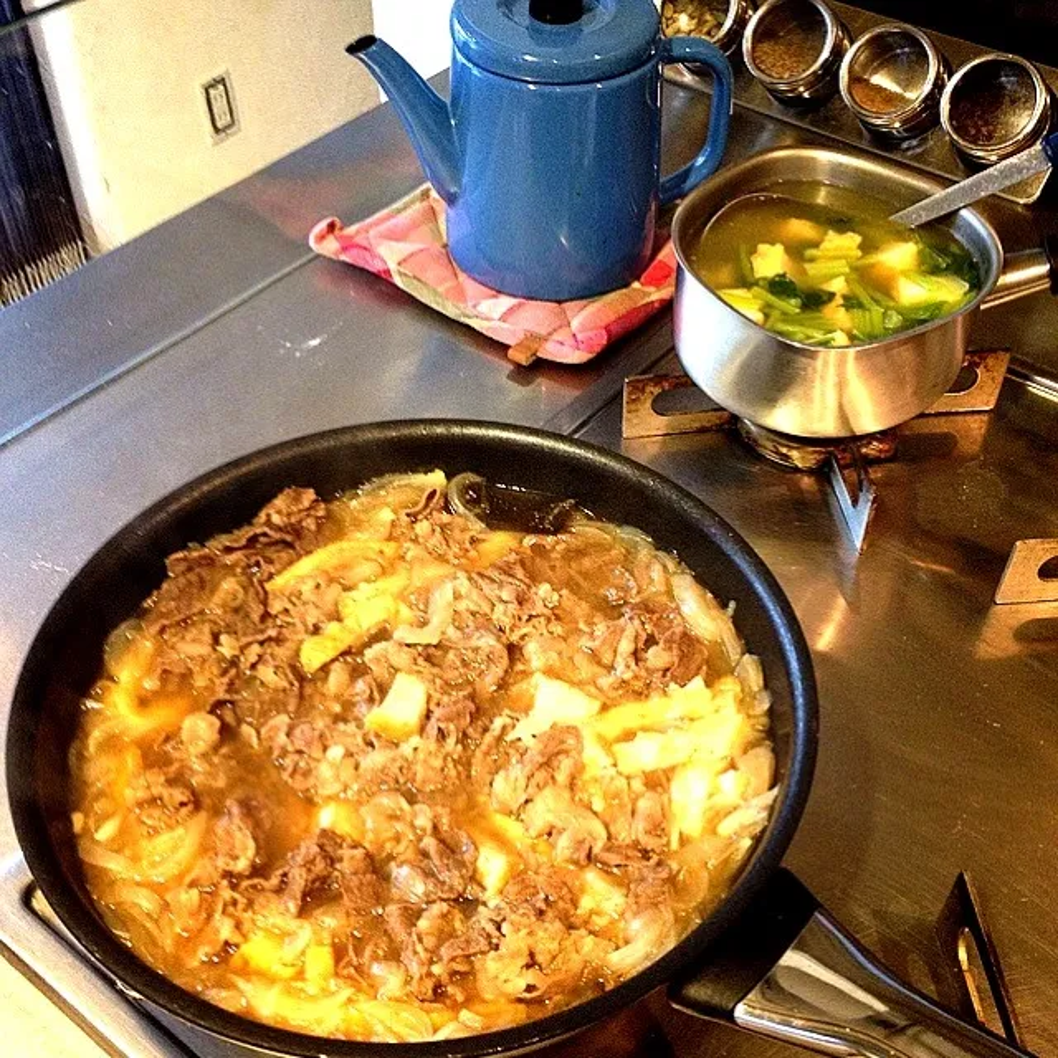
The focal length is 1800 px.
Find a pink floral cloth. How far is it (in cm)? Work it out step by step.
Location: (478, 305)
Edge pixels: (313, 232), (633, 328)
Span in the image = sqrt((633 - 313)**2 + (328 - 232)**2) = 334 px
True span ~ 19.3 cm
Distance = focal length * true span / span in the image = 1800 * 19.3 / 334 = 104.0 cm
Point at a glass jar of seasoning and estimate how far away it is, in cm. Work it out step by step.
Location: (895, 81)
Edge pixels: (881, 25), (906, 138)
Span in the image = sqrt((906 - 881)**2 + (138 - 25)**2) = 116 px
True span ~ 7.3 cm
Distance = focal length * true span / span in the image = 1800 * 7.3 / 116 = 113.3 cm
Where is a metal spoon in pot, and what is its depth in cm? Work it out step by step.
Location: (982, 184)
Edge pixels: (895, 223), (1057, 147)
Span in the image = sqrt((1057 - 895)**2 + (223 - 147)**2) = 179 px
True span ~ 9.4 cm
Distance = focal length * true span / span in the image = 1800 * 9.4 / 179 = 94.5 cm
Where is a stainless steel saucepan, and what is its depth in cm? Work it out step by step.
Location: (812, 369)
Edge pixels: (676, 326), (1053, 283)
Span in the image = sqrt((1053 - 676)**2 + (326 - 283)**2) = 379 px
True span ~ 19.0 cm
Distance = focal length * true span / span in the image = 1800 * 19.0 / 379 = 90.2 cm
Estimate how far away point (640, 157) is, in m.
0.983
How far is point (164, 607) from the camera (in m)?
0.834
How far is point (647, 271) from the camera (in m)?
1.050
